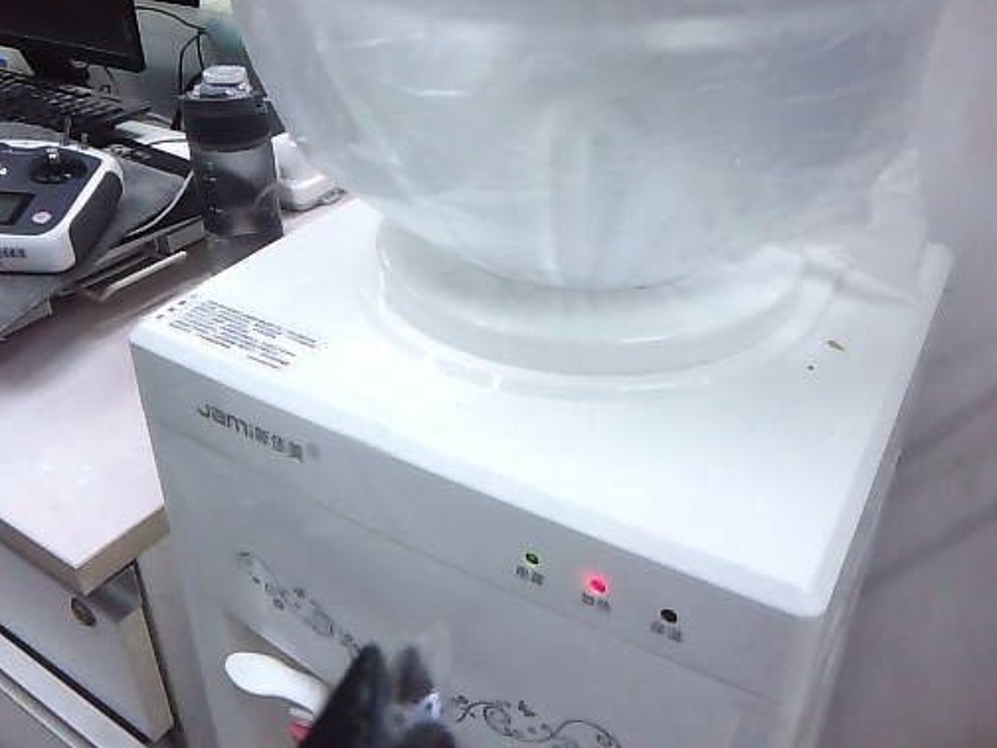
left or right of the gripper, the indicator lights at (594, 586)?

Right.

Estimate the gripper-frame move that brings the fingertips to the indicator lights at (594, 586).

Right by 4.8 centimetres / down by 15.3 centimetres / forward by 14.2 centimetres.

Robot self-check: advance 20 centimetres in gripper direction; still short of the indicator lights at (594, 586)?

No.

